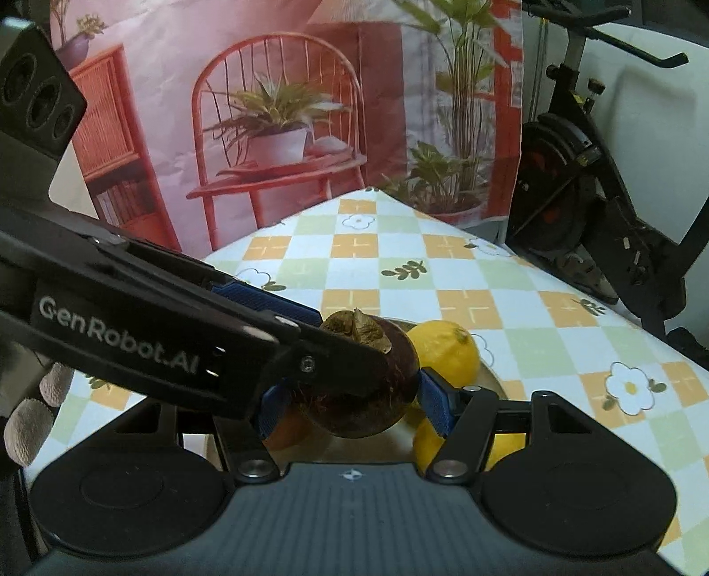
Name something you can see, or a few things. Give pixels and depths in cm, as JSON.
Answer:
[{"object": "lemons", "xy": [446, 352], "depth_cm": 16.8}]

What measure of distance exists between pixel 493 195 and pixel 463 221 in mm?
130

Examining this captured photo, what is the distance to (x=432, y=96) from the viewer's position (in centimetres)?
71.7

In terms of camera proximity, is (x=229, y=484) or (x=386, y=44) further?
(x=386, y=44)

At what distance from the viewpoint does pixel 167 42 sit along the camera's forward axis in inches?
18.71

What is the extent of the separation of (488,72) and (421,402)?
91.3 cm

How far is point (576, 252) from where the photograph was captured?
951mm

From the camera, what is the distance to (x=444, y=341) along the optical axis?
0.17 m

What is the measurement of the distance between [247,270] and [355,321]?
0.26 m

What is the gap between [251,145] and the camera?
0.69 metres

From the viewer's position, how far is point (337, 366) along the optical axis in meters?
0.10

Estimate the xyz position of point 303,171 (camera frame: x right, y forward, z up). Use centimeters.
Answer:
(-11.9, 76.4, 29.4)

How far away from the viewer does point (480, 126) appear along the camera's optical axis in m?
0.79

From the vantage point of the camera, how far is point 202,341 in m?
0.06

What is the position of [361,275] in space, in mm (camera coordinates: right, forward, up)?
(9, 335, 17)

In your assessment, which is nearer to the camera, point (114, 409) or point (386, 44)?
point (114, 409)

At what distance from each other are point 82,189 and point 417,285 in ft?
2.72

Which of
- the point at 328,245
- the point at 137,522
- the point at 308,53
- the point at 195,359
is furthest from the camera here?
the point at 308,53
